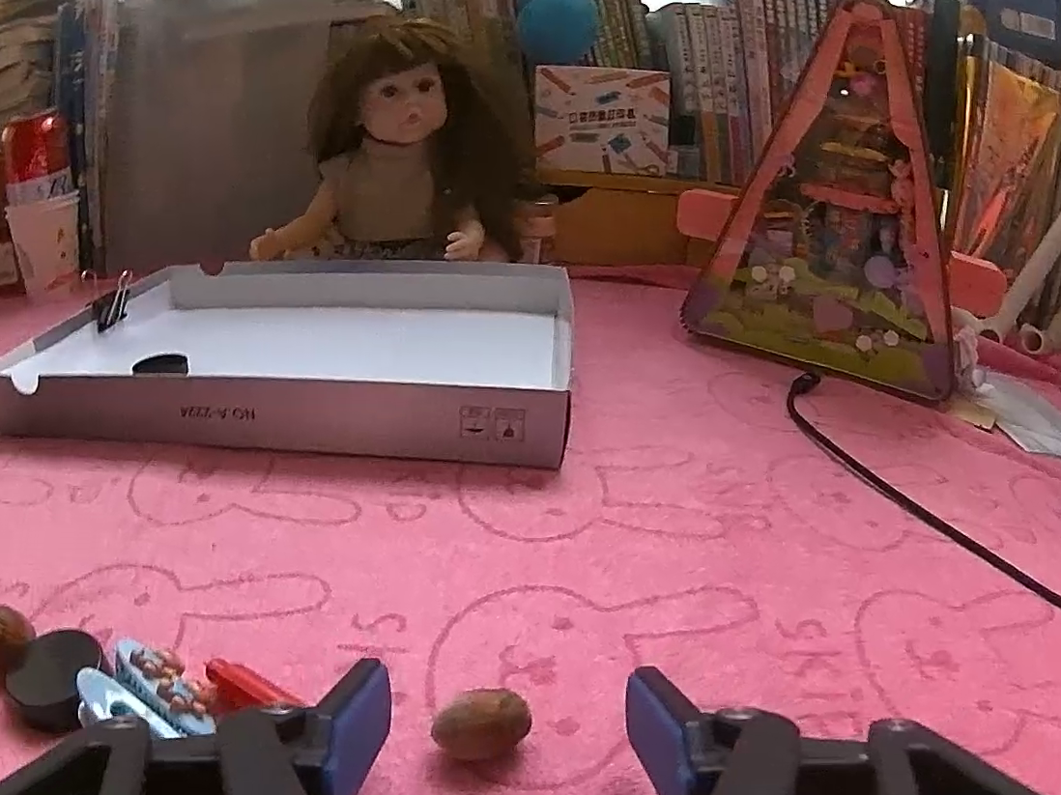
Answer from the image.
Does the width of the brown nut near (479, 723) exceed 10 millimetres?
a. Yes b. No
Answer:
a
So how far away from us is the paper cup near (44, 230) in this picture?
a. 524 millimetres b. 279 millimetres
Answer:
a
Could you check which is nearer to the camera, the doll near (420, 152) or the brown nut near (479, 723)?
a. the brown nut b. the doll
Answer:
a
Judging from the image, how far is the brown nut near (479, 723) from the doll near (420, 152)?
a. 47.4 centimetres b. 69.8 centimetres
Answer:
a
